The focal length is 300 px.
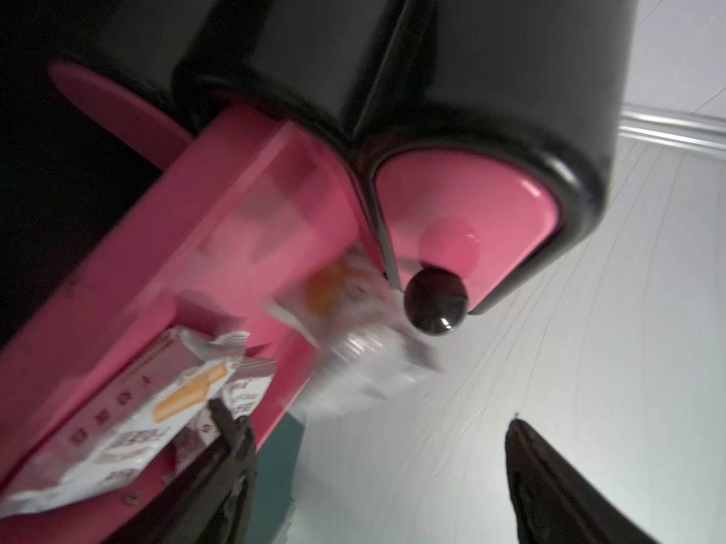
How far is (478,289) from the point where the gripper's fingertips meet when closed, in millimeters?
72

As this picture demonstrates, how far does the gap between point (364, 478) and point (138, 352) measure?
0.535m

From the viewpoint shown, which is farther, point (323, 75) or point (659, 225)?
point (659, 225)

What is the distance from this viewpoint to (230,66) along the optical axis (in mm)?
75

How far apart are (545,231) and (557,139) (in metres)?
0.028

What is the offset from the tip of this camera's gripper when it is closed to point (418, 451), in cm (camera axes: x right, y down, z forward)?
(8.8, 23.3, 41.9)

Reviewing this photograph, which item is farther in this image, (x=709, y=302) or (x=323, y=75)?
(x=709, y=302)

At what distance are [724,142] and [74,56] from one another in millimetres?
649

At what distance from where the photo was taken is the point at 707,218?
39.4cm

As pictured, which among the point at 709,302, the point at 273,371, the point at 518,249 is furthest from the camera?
the point at 709,302

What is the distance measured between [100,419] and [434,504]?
1.812 feet

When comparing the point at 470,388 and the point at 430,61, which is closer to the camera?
the point at 430,61

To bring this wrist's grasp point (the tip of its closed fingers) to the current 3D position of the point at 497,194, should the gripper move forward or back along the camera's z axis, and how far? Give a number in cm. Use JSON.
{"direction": "back", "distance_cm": 2.3}

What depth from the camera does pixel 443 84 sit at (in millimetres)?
64

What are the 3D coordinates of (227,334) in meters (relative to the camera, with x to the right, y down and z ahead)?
(-0.064, 0.028, 0.151)

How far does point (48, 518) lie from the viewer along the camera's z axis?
11.2 cm

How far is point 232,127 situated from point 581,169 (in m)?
0.088

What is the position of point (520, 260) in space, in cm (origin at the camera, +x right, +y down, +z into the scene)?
(5.5, -0.4, 10.3)

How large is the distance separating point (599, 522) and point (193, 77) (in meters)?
0.132

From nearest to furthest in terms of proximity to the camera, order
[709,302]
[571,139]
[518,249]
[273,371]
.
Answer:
1. [571,139]
2. [518,249]
3. [273,371]
4. [709,302]

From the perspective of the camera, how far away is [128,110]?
103mm

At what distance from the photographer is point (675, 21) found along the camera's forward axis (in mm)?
274

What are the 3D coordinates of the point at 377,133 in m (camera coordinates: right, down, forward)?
(0.004, -0.031, 0.072)

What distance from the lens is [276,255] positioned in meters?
0.138

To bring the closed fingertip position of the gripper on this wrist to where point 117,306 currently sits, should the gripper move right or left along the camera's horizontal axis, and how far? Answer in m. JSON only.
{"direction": "left", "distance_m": 0.069}

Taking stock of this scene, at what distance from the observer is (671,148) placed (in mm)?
406

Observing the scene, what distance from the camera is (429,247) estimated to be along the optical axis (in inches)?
4.56
